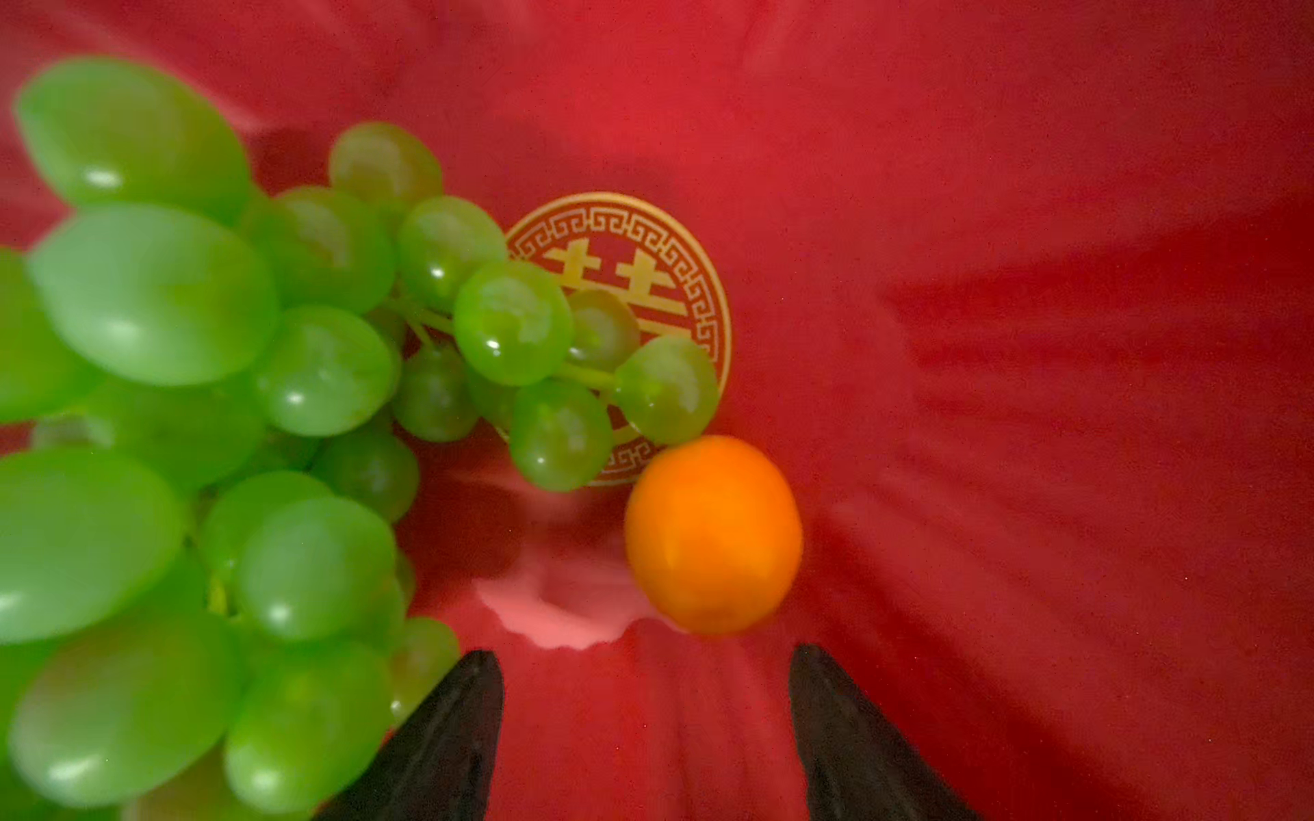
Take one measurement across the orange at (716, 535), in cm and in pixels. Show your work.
True span ≈ 2.9 cm
Endpoints: (632, 567), (796, 505)
Apparent span = √((796 - 632)² + (567 - 505)²) = 175 px
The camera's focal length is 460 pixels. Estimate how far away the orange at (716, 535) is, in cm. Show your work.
Depth = focal length · true span / apparent span = 460 · 2.9 / 175 = 7.6 cm
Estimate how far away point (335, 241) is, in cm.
6.5
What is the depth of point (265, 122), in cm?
9.5
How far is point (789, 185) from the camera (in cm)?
9.0
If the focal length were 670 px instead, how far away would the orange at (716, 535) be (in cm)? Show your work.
Depth = focal length · true span / apparent span = 670 · 2.9 / 175 = 11.1 cm
